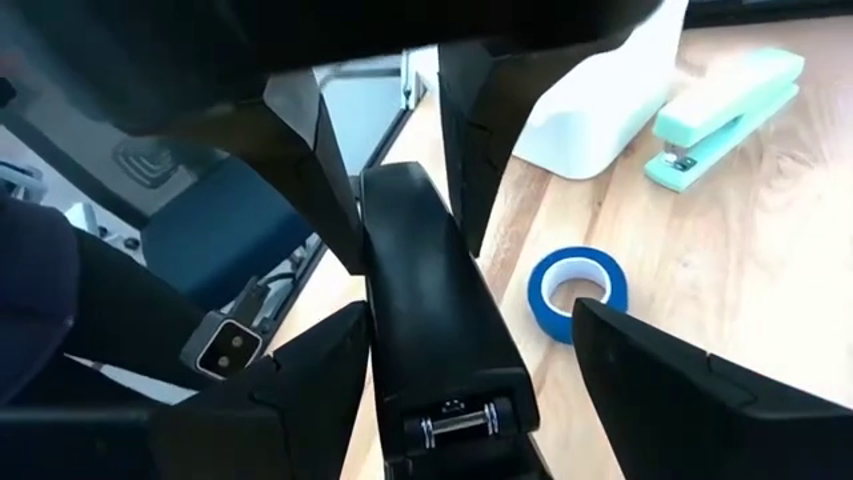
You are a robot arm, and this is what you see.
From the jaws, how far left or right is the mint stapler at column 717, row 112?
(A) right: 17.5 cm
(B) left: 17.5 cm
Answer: A
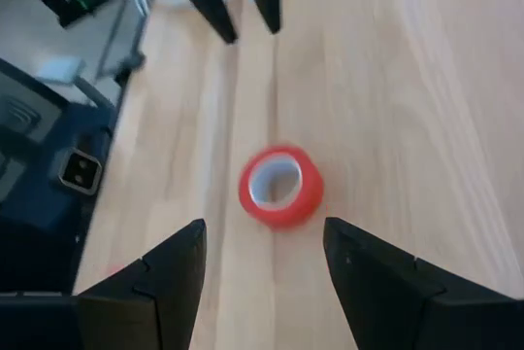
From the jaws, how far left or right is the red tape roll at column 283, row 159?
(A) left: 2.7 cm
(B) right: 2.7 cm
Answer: B
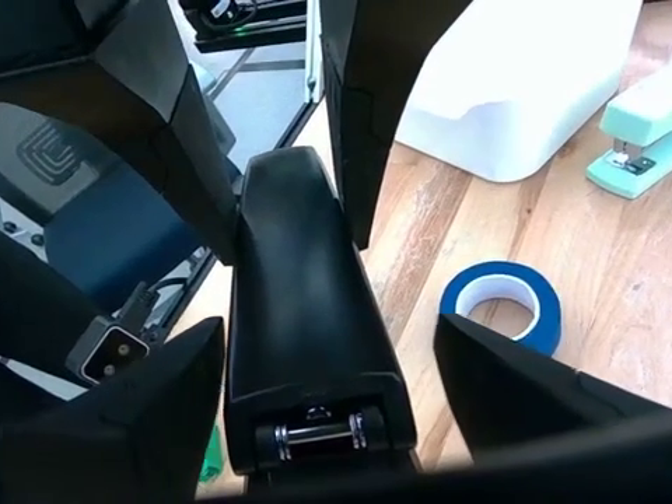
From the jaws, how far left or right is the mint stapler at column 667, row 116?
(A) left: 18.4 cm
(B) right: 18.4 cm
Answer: B
